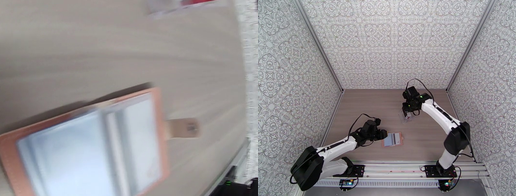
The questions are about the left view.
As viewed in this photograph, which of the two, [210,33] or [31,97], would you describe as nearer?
[31,97]

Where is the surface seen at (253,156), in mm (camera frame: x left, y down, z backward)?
(-495, 216, -653)

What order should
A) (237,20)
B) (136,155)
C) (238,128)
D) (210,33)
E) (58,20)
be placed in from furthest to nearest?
1. (237,20)
2. (238,128)
3. (210,33)
4. (136,155)
5. (58,20)

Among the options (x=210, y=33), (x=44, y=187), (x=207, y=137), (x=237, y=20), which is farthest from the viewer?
(x=237, y=20)

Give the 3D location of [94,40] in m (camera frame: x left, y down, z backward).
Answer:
(0.028, -0.049, -0.167)

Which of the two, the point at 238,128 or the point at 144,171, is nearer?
the point at 144,171

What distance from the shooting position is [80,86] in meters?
0.157

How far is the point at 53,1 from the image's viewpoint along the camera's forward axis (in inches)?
5.45

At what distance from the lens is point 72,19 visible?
0.151 m

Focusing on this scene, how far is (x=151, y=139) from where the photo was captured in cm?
20.2

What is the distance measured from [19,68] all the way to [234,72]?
1.684 ft

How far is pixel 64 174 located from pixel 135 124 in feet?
0.263

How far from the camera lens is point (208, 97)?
0.338 m

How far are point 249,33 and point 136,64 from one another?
2.068 feet

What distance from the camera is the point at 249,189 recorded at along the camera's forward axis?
0.356 metres

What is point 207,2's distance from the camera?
0.218 meters

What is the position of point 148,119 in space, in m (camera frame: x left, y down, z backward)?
(-0.019, 0.020, -0.200)

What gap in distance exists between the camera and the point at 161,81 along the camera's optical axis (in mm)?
234

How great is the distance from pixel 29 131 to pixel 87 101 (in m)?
0.054

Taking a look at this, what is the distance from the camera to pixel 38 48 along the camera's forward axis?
132mm

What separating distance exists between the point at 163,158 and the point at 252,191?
294mm

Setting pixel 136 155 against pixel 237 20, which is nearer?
pixel 136 155

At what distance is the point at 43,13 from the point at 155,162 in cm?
17.4
